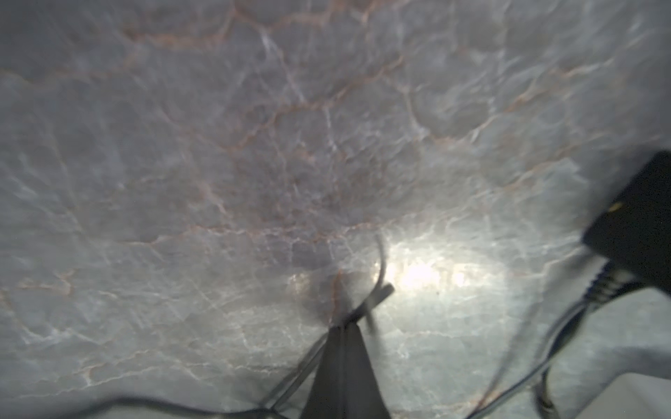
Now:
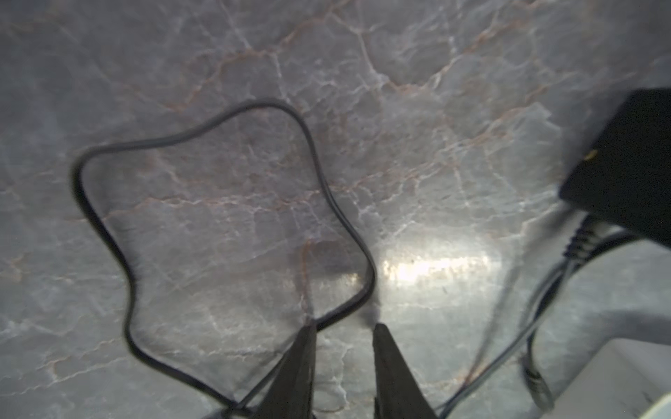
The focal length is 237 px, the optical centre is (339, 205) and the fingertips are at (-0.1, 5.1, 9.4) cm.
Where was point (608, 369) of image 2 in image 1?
[619, 400]
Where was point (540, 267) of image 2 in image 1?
[559, 304]
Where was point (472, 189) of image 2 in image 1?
[500, 231]
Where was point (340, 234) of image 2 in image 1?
[371, 266]
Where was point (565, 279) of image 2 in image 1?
[585, 318]
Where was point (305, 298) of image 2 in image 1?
[332, 322]
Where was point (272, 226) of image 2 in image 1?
[308, 256]
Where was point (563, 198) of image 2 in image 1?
[585, 243]
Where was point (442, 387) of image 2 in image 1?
[456, 409]
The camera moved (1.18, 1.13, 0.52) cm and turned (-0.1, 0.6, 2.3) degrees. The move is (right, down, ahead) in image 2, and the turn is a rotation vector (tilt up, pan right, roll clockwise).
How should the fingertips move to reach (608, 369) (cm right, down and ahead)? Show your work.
In image 1: (619, 400)
Lens distortion: small, but non-square pixels can throw off triangulation
Depth by eye ≈ 10.2 cm
Right of the camera ≈ 11.6 cm
Down from the camera ≈ 6.6 cm
Offset = (right, down, depth) - fingertips = (11.6, 6.6, 10.2) - (-0.1, 5.1, 9.4) = (11.7, 1.5, 0.8) cm
Between the fingers? no
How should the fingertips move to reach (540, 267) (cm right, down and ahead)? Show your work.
In image 1: (559, 304)
Lens distortion: small, but non-square pixels can throw off triangulation
Depth by eye ≈ 9.0 cm
Right of the camera ≈ 7.7 cm
Down from the camera ≈ 2.2 cm
Offset = (right, down, depth) - fingertips = (7.7, 2.2, 9.0) - (-0.1, 5.1, 9.4) = (7.8, -2.9, -0.4) cm
Between the fingers? no
